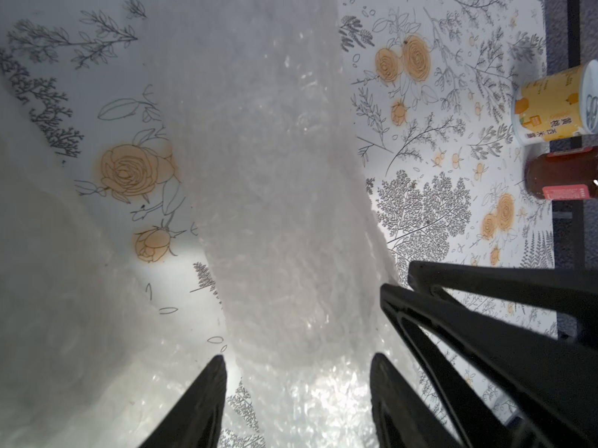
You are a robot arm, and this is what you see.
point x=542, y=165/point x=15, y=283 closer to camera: Point x=15, y=283
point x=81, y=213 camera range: 126 millimetres
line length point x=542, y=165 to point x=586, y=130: 50 millimetres
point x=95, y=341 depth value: 131 millimetres
